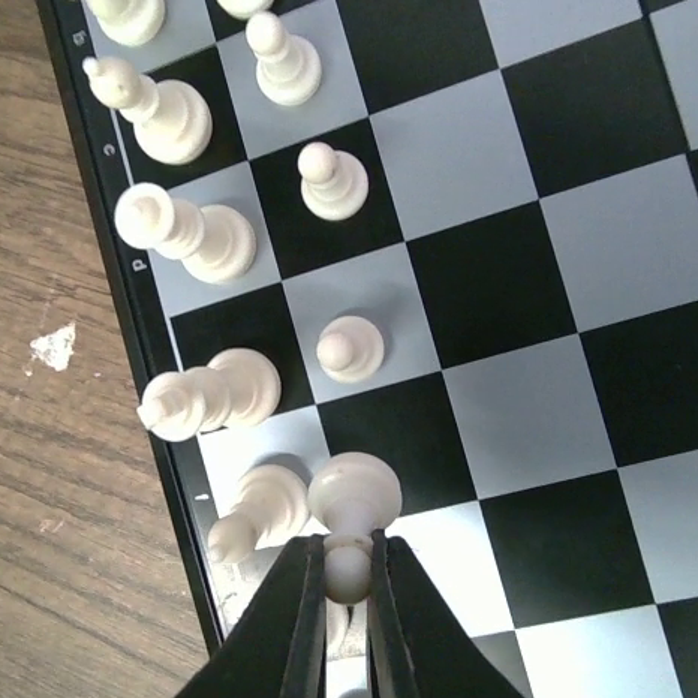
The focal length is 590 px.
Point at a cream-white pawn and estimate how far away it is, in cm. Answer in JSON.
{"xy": [167, 111], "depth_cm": 13.6}
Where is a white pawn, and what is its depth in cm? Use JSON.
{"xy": [333, 175], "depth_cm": 12.2}
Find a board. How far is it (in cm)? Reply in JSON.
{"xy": [575, 253], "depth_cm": 13.1}
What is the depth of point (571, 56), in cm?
13.0
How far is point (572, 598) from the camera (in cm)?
13.3
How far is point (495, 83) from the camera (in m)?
0.134
